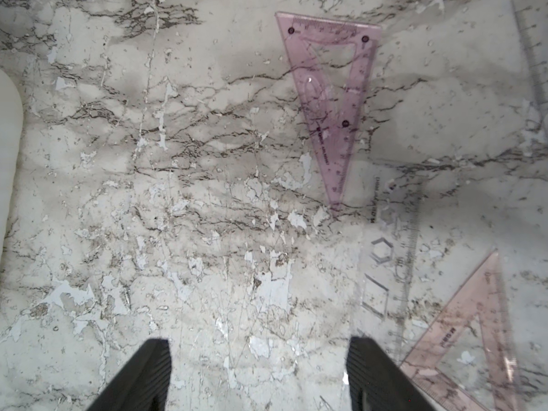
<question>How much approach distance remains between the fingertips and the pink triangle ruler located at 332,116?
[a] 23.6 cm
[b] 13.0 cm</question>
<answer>b</answer>
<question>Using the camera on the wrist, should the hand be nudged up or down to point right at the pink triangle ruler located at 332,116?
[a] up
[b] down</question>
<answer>a</answer>
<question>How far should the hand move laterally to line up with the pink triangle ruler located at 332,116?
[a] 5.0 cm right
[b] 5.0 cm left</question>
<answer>a</answer>
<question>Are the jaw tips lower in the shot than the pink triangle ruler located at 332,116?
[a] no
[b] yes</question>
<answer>b</answer>
